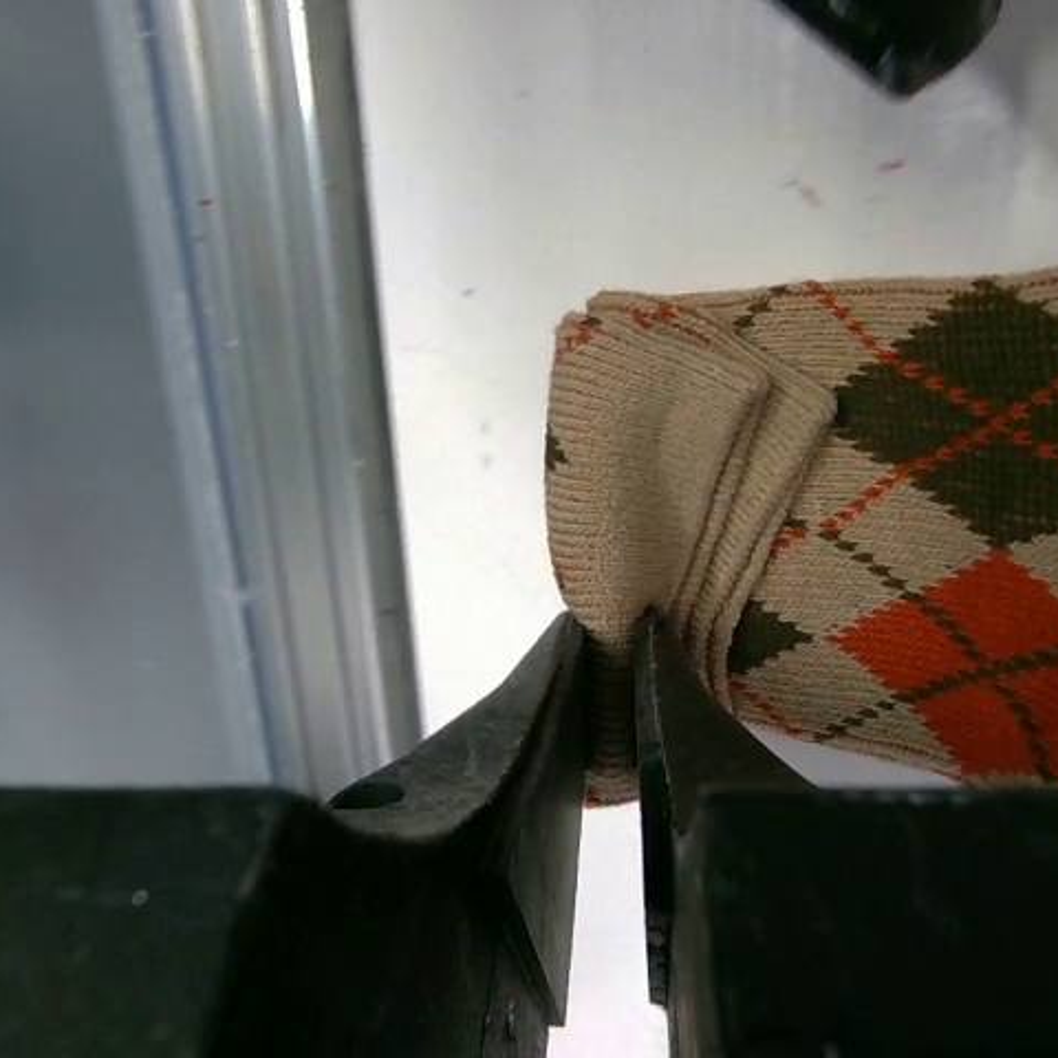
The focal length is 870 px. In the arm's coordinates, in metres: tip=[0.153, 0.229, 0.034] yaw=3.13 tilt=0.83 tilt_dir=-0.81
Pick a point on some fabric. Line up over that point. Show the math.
Fabric: pixel (979, 497)
Where the gripper would land: (613, 632)
Offset right in the picture ≈ 0.054 m
Offset up in the picture ≈ 0.030 m
Picture right, in the arm's axes = (cos(yaw), sin(yaw)) = (cos(3.13), sin(3.13)) = (-1.000, 0.012)
Picture up, in the arm's axes = (-sin(yaw), cos(yaw)) = (-0.012, -1.000)
Move = offset right × picture right + offset up × picture up = 0.054 × (-1.000, 0.012) + 0.030 × (-0.012, -1.000) = (-0.054, -0.029) m
Goal = tip + move = (0.153, 0.229) + (-0.054, -0.029) = (0.099, 0.200) m
Length of the move = √((-0.054)² + (-0.029)²) = 0.061 m
Lined up to begin with (within 0.02 m)? 0.061 ≥ 0.02, so no
